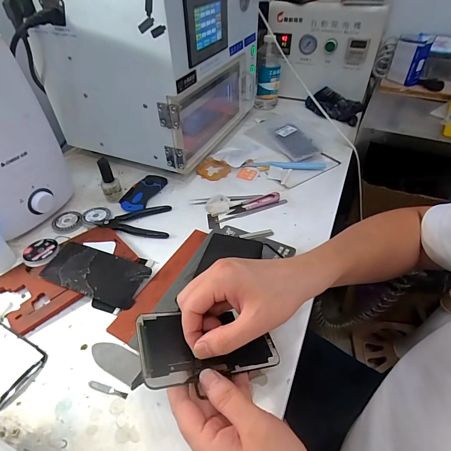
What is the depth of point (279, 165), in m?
0.601
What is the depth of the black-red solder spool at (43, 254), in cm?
43.3
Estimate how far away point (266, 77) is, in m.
0.758
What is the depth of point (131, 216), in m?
0.485
